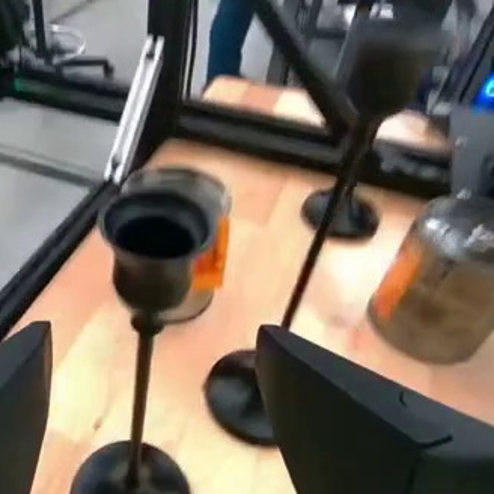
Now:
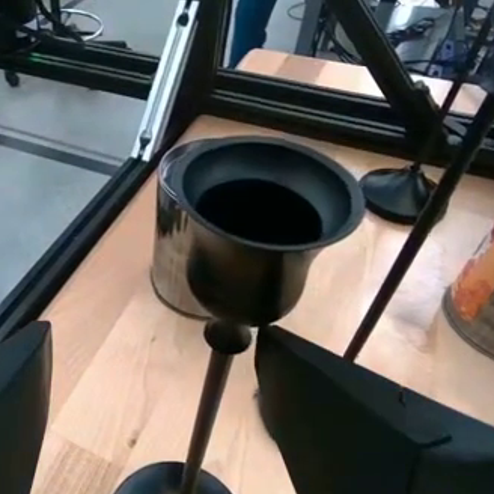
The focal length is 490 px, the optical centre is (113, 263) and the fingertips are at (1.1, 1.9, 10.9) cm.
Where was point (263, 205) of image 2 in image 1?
[161, 232]
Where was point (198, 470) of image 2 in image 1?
[144, 442]
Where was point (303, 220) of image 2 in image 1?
[183, 242]
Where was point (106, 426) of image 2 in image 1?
[74, 413]
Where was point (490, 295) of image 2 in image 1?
[399, 301]
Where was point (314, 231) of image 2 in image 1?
[187, 248]
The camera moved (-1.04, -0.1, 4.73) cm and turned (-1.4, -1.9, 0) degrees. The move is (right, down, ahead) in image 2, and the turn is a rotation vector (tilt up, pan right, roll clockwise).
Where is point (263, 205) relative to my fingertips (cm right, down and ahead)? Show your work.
Match in image 1: (161, 232)
Lens distortion: small
Without the rotation = (161, 232) rotated by (1.4, 1.9, 0) degrees = (178, 220)
Disparity in x = 178 - 263 = -85 px
Pixels from centre = 178 - 113 = 65 px
Depth = (focal length × move right - pixels from centre × move ahead) / disparity = (490 × (-1.04) - 65 × 4.73) / (-85) = (-509.6 - 307.45) / (-85) = -817.05 / (-85) = 9.6 cm
Right of the camera = (x - centre x) × depth / focal length = (263 - 113) × 9.6 / 490 = 2.9 cm
Down from the camera = (y - centre y) × depth / focal length = (205 - 263) × 9.6 / 490 = -1.1 cm
From the fingertips = (right, down, depth) - fingertips = (2.9, -1.1, 9.6) - (1.1, 1.9, 10.9) = (1.8, -3.0, -1.3) cm
Would the fingertips close on that exact spot? no
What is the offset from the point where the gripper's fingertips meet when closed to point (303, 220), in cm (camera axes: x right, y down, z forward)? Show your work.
Match in image 1: (183, 242)
Lens distortion: small
Without the rotation = (183, 242) rotated by (1.4, 1.9, 0) degrees = (200, 230)
Disparity in x = 200 - 303 = -103 px
Pixels from centre = 200 - 113 = 87 px
Depth = (focal length × move right - pixels from centre × move ahead) / disparity = (490 × (-1.04) - 87 × 4.73) / (-103) = (-509.6 - 411.51) / (-103) = -921.11 / (-103) = 8.9 cm
Right of the camera = (x - centre x) × depth / focal length = (303 - 113) × 8.9 / 490 = 3.5 cm
Down from the camera = (y - centre y) × depth / focal length = (220 - 263) × 8.9 / 490 = -0.8 cm
From the fingertips = (right, down, depth) - fingertips = (3.5, -0.8, 8.9) - (1.1, 1.9, 10.9) = (2.4, -2.7, -2.0) cm
Would the fingertips close on that exact spot? no
